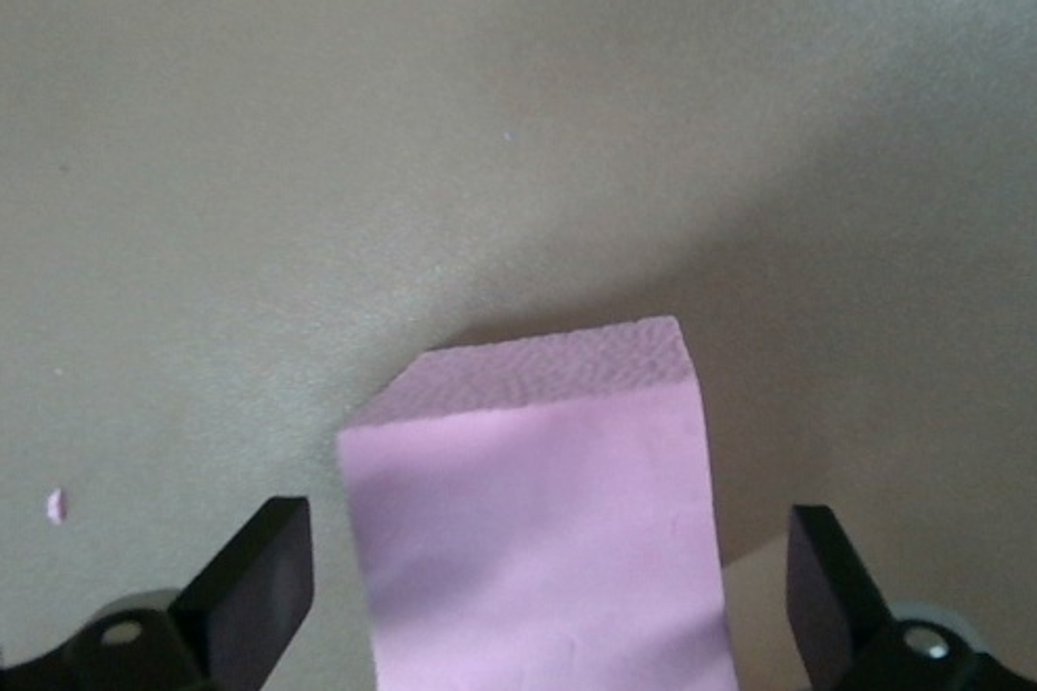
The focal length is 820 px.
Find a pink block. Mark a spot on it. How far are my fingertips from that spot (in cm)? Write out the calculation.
Where the fingertips would meet: at (550, 548), depth: about 16.4 cm
Pink block: at (526, 478), depth: about 13.3 cm
Ahead = object depth - fingertip depth = 13.3 - 16.4 = -3.1 cm
Right of the fingertips: about -0.2 cm
Down from the fingertips: about -2.3 cm
Distance = sqrt(ahead^2 + right^2 + down^2) = sqrt((-3.1)^2 + (-0.2)^2 + (-2.3)^2) = 3.9 cm
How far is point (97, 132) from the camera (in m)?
0.19
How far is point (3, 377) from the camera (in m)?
0.19
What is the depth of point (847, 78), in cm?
18.6
